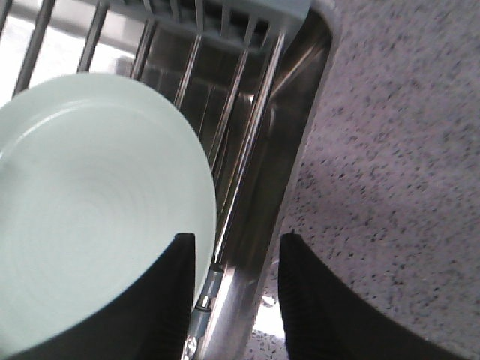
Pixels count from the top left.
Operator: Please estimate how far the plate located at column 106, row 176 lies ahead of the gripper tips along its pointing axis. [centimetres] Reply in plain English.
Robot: Ignoring sideways offset, the plate located at column 106, row 176 is ahead of the fingertips along the tool axis by 11.3 centimetres.
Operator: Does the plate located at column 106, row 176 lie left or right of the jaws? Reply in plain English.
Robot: With the gripper as reference, the plate located at column 106, row 176 sits to the left.
